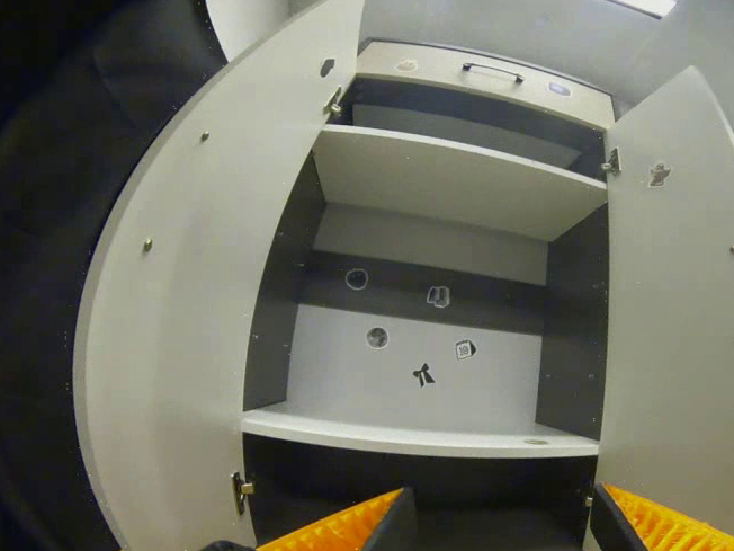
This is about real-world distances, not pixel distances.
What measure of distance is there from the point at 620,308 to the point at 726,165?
9.84 inches

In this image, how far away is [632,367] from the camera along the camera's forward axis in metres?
0.32

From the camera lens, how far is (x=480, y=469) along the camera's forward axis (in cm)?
55.6

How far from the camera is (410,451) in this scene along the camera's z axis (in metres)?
0.35

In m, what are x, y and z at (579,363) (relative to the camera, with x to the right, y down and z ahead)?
(0.310, 0.146, 0.459)

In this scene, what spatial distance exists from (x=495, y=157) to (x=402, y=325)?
14.02 inches

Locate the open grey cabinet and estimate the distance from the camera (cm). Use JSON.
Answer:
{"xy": [451, 293], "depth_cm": 65.6}

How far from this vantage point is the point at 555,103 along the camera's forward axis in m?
0.52

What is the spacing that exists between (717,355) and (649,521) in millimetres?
251

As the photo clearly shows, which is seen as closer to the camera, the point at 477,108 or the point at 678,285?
the point at 678,285

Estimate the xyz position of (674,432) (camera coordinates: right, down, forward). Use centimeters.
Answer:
(28.2, 16.8, 22.3)

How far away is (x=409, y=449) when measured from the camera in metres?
0.35

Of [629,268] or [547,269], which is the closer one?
[629,268]

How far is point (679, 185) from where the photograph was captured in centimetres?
29.4

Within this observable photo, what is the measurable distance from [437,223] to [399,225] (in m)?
0.07

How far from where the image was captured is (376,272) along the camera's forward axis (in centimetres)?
67.0

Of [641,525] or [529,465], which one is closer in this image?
[641,525]

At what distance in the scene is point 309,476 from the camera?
0.57 metres
